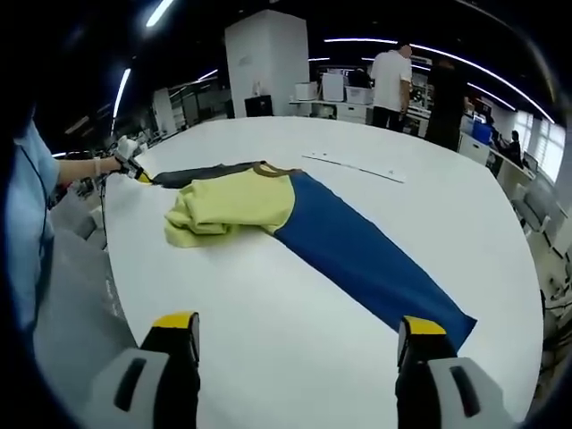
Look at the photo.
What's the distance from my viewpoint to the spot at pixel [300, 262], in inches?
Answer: It's roughly 9.7 in from the lens.
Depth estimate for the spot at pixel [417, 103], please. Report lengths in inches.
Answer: I'd say 136.2 in.
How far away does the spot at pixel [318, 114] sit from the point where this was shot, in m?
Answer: Roughly 2.915 m.
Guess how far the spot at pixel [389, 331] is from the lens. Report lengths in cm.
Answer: Depth: 16.5 cm.
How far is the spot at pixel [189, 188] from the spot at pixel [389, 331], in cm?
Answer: It comes to 40.5 cm.
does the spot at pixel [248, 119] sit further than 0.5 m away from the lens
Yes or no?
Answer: Yes
